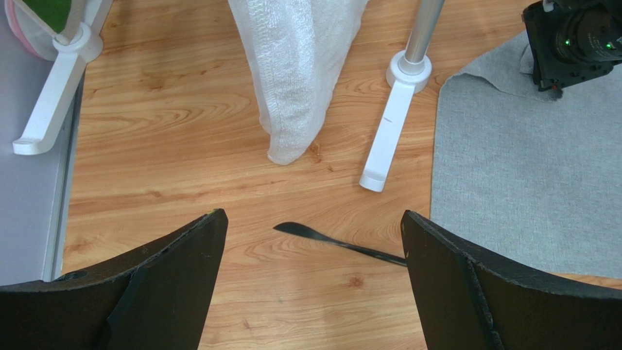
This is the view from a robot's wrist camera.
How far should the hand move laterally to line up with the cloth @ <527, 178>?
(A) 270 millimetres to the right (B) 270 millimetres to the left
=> (A)
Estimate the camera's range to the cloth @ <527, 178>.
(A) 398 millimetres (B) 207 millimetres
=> (A)
